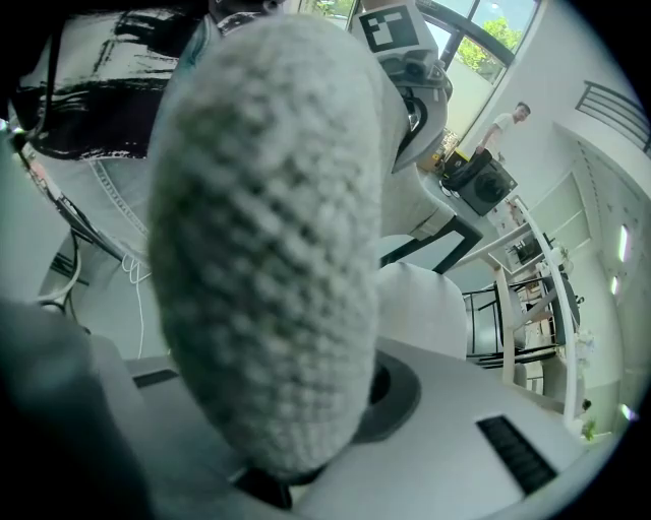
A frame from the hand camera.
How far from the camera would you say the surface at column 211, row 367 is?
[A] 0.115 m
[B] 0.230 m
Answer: [A] 0.115 m
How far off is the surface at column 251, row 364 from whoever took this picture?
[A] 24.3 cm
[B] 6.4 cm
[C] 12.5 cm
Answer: [C] 12.5 cm
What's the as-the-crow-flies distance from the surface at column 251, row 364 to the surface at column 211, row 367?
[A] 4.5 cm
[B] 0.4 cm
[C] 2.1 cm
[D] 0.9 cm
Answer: [A] 4.5 cm
